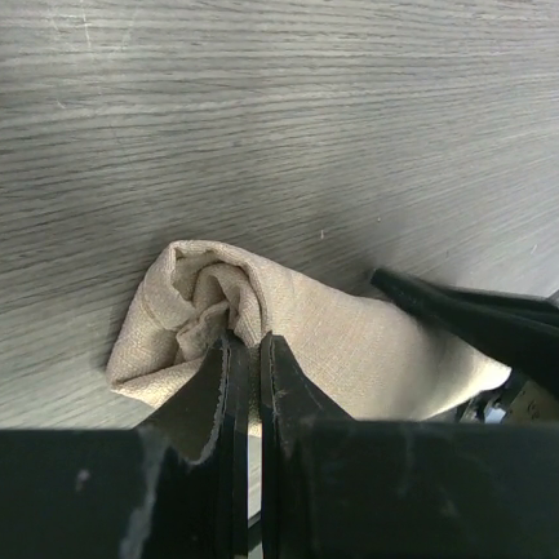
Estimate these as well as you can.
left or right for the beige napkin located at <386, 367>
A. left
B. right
B

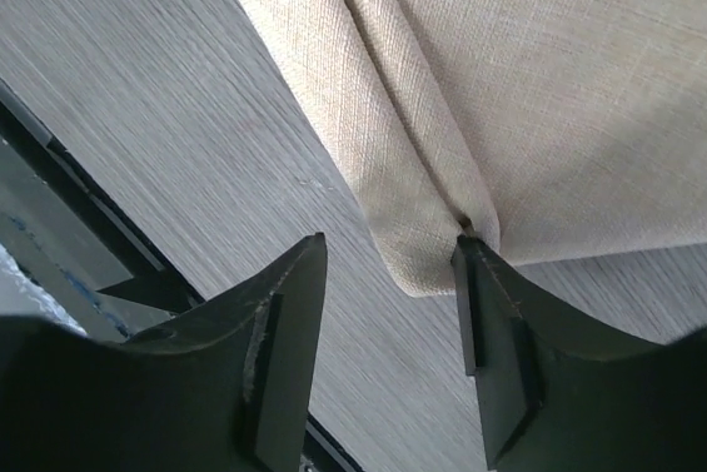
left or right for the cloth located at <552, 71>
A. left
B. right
B

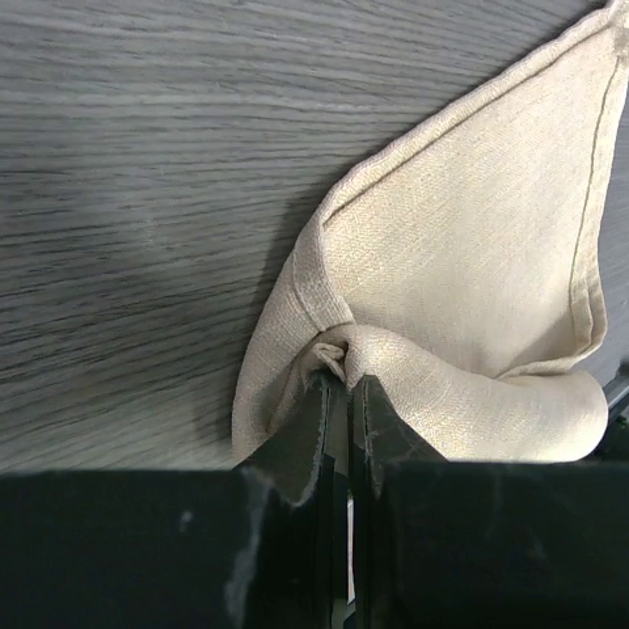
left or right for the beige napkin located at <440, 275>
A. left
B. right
B

